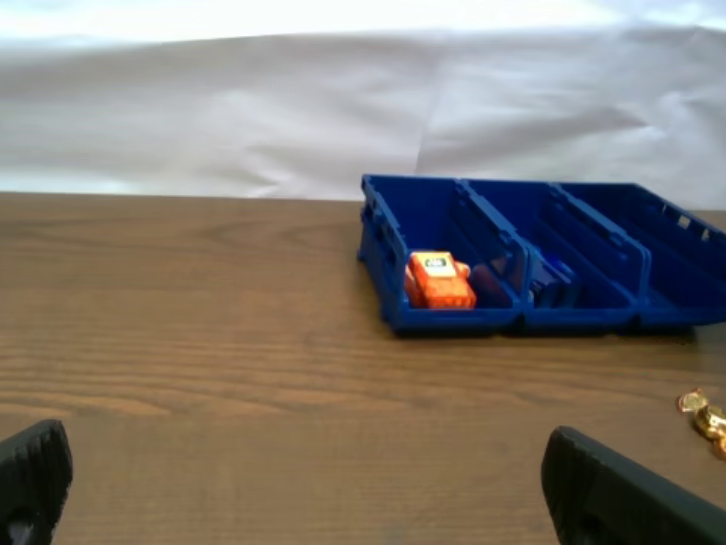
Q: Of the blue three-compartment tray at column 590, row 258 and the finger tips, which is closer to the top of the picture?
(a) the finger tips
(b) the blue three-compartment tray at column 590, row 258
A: b
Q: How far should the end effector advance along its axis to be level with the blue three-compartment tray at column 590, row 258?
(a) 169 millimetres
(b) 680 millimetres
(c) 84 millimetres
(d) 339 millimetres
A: d
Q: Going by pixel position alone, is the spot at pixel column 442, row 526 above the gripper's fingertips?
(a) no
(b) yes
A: a
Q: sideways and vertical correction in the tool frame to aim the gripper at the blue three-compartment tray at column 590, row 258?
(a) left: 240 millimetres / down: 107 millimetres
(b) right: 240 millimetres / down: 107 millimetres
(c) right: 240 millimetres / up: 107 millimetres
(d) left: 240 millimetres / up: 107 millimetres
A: b
